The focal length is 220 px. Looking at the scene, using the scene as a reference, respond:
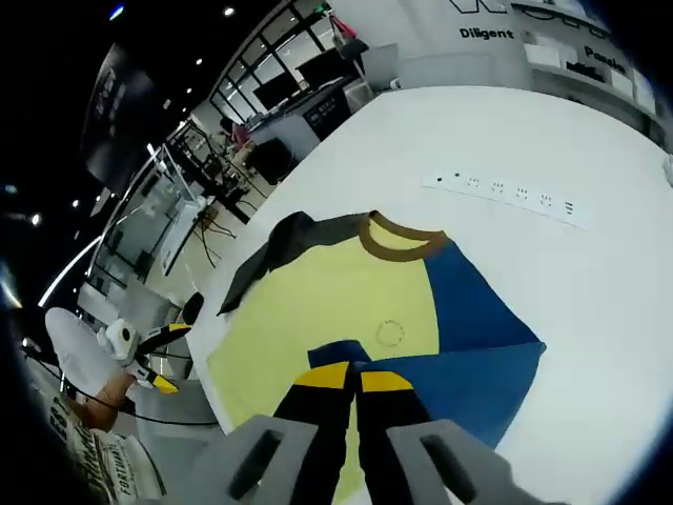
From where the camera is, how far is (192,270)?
267.7 cm

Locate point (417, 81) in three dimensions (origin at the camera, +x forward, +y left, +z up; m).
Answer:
(0.688, -0.299, 0.792)

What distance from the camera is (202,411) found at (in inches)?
11.25

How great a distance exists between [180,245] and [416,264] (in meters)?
0.646

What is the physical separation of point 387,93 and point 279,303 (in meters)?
0.963

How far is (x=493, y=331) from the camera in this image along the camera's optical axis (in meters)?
0.188

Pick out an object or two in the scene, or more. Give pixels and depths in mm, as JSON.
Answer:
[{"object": "blue sleeve", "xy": [473, 316], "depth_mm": 208}, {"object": "power strip", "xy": [505, 189], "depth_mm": 269}]

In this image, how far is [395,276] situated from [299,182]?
43.0cm

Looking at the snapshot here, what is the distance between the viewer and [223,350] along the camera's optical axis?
364mm

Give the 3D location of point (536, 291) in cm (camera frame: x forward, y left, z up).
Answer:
(18.4, -21.3, -3.2)

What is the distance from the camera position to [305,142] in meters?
1.982

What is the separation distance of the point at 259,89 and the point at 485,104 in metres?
2.620

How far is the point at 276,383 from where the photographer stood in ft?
0.908

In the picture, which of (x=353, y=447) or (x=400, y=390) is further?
(x=353, y=447)

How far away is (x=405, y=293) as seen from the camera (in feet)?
0.862

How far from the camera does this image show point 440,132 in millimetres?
422

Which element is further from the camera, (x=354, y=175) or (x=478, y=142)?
(x=354, y=175)

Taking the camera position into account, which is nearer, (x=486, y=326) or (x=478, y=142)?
(x=486, y=326)
